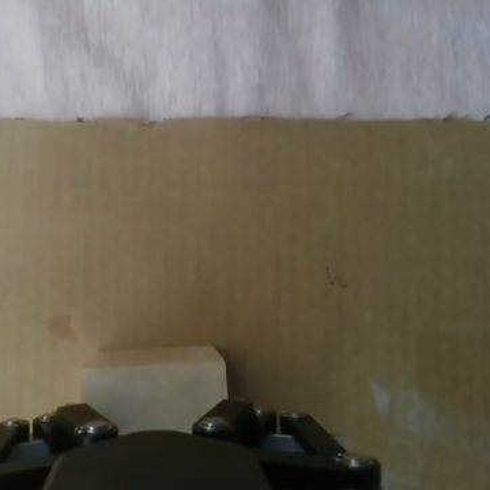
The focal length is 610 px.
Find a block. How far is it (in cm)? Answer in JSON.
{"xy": [151, 387], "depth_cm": 21.1}
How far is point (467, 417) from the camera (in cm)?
30.5
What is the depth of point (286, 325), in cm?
30.6
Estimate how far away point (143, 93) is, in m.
0.319
